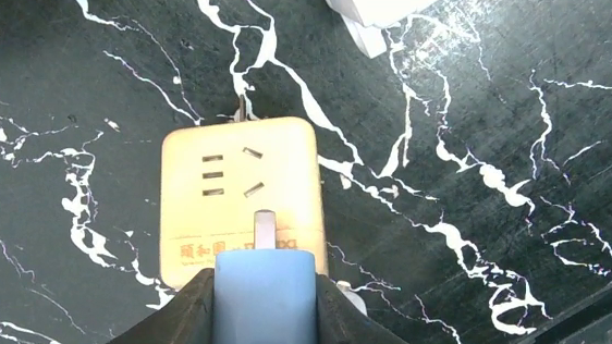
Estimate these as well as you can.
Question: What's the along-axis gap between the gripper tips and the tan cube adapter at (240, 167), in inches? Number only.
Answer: 1.4

